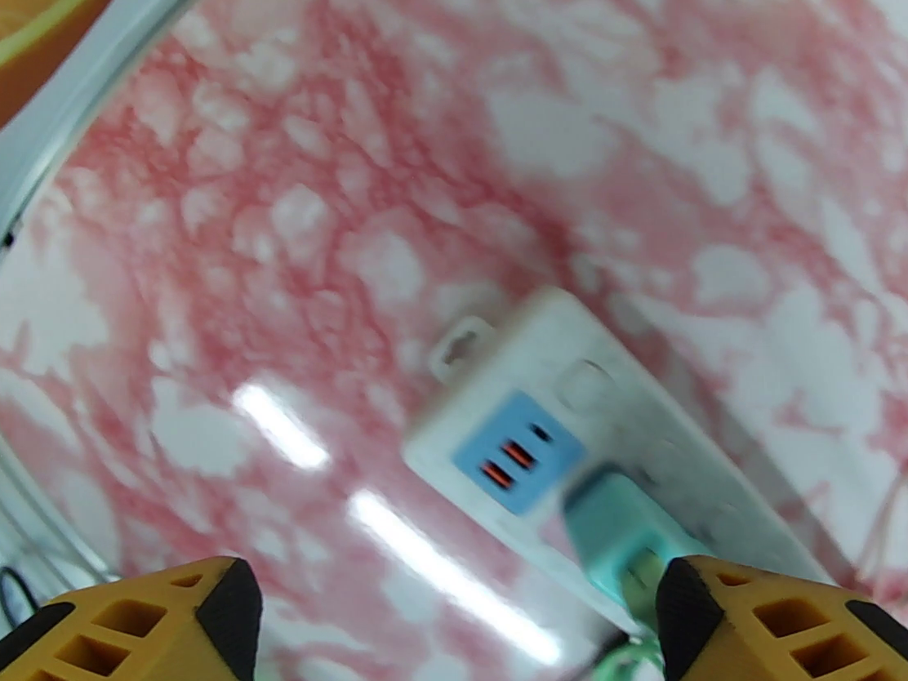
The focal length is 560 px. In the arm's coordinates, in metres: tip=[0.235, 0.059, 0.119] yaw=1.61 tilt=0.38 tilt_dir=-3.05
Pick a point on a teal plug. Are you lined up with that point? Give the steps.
Teal plug: pixel (625, 539)
Going straight down, the gripper lands at: (432, 435)
Gap right in the picture ~ 0.054 m
Gap up in the picture ~ -0.020 m
Picture right, in the arm's axes = (cos(yaw), sin(yaw)) = (cos(1.61), sin(1.61)) = (-0.039, 0.999)
Picture up, in the arm's axes = (-sin(yaw), cos(yaw)) = (-0.999, -0.039)
Move = gap right * picture right + gap up * picture up = 0.054 * (-0.039, 0.999) + (-0.020) * (-0.999, -0.039) = (0.018, 0.055) m
Target = tip + move = (0.235, 0.059) + (0.018, 0.055) = (0.253, 0.114) m
Length of the move = sqrt(0.018**2 + 0.055**2) = 0.058 m
Lined up (within 0.02 m)? 0.058 >= 0.02, so no
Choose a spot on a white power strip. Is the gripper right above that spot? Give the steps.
White power strip: pixel (553, 373)
Going straight down, the gripper lands at: (432, 435)
Gap right in the picture ~ 0.039 m
Gap up in the picture ~ 0.020 m
Picture right, in the arm's axes = (cos(yaw), sin(yaw)) = (cos(1.61), sin(1.61)) = (-0.039, 0.999)
Picture up, in the arm's axes = (-sin(yaw), cos(yaw)) = (-0.999, -0.039)
Move = gap right * picture right + gap up * picture up = 0.039 * (-0.039, 0.999) + 0.020 * (-0.999, -0.039) = (-0.022, 0.038) m
Target = tip + move = (0.235, 0.059) + (-0.022, 0.038) = (0.213, 0.097) m
Length of the move = sqrt((-0.022)**2 + 0.038**2) = 0.044 m
Lined up (within 0.02 m)? 0.044 >= 0.02, so no
